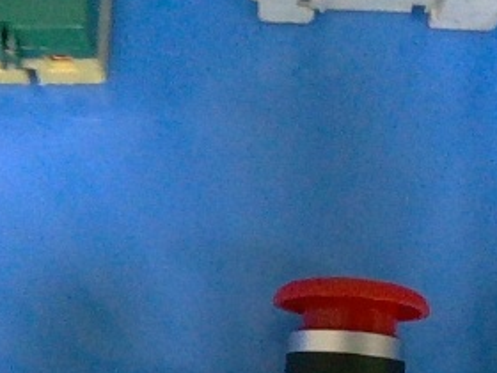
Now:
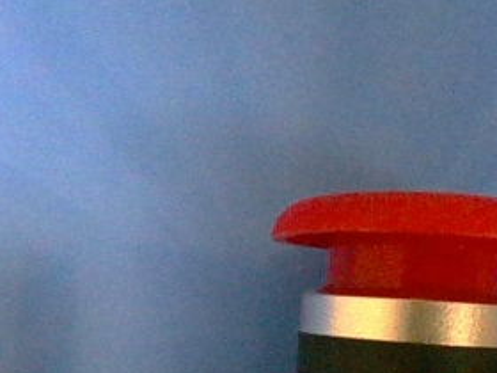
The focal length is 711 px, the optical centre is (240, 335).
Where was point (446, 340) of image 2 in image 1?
[367, 352]
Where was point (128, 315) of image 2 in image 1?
[175, 351]
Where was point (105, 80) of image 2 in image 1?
[165, 210]
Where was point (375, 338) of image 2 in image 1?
[329, 350]
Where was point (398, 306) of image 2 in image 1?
[341, 334]
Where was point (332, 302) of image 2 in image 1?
[305, 334]
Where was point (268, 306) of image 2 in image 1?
[262, 348]
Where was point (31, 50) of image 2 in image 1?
[120, 190]
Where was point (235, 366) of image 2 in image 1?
out of view
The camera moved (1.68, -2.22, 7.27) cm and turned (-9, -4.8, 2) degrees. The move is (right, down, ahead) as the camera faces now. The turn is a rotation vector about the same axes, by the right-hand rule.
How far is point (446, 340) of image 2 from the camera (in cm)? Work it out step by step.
In image 1: (367, 352)
Lens distortion: small
With the camera's turn undone = (367, 352) rotated by (9, 4.8, -2) degrees = (430, 233)
Disparity in y = 233 - 340 = -107 px
Pixels from centre = 233 - 335 = -102 px
Depth = (focal length * move down - pixels from centre * move ahead) / disparity = (711 * (-2.22) - (-102) * 7.27) / (-107) = (-1578.42 - (-741.54)) / (-107) = -836.88 / (-107) = 7.8 cm
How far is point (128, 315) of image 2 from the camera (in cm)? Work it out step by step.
In image 1: (175, 351)
Lens distortion: small
With the camera's turn undone = (175, 351) rotated by (9, 4.8, -2) degrees = (233, 240)
Disparity in x = 233 - 128 = 105 px
Pixels from centre = 233 - 240 = -7 px
Depth = (focal length * move right - pixels from centre * move ahead) / disparity = (711 * 1.68 - (-7) * 7.27) / 105 = (1194.48 - (-50.89)) / 105 = 1245.37 / 105 = 11.9 cm
